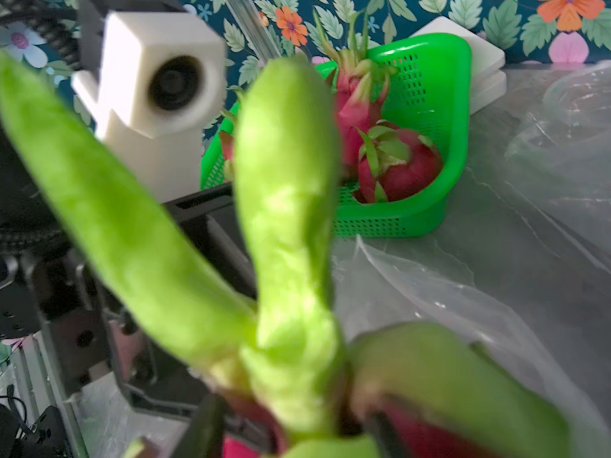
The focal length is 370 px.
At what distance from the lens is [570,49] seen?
19.07 inches

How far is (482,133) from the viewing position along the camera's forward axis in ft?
1.587

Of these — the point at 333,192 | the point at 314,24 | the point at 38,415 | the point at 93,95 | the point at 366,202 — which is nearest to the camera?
the point at 333,192

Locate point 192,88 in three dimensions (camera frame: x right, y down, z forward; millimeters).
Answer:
(-36, -42, 112)

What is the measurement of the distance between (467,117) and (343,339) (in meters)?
0.342

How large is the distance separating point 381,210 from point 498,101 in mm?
263

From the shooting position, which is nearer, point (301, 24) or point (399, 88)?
point (399, 88)

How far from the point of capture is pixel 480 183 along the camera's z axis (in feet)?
1.458

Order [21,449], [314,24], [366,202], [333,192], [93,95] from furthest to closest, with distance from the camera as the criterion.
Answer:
[314,24]
[21,449]
[366,202]
[93,95]
[333,192]

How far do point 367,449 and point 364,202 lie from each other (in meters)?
0.331

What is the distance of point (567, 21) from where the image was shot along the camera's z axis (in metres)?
0.463

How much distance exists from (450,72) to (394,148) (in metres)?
0.186

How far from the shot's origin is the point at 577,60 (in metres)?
0.490

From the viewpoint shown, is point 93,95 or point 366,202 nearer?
point 93,95

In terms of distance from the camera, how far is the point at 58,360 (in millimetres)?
137

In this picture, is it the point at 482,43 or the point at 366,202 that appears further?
the point at 482,43

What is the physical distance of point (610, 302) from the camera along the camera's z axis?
0.329m

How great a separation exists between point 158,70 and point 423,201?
0.286 m

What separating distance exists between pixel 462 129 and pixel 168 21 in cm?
32.4

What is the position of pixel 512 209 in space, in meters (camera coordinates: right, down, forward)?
(0.217, -0.021, 0.411)

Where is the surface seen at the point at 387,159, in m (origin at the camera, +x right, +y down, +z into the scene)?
(0.075, -0.061, 0.349)

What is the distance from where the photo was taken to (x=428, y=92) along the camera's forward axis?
508 millimetres

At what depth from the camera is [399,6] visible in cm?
57.4
